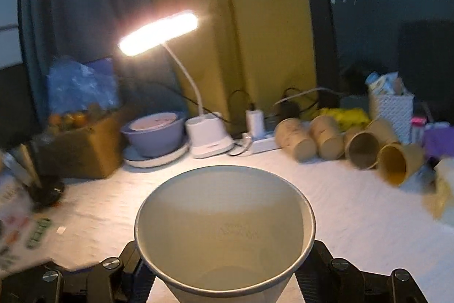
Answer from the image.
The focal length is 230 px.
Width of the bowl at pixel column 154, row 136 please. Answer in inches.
5.3 inches
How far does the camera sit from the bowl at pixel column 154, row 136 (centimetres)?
48.0 centimetres
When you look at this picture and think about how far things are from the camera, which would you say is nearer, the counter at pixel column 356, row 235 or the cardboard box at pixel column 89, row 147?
the counter
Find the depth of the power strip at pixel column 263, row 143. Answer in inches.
19.3 inches
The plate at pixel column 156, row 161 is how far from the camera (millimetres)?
490 millimetres
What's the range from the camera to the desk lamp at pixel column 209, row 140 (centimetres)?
54.6 centimetres
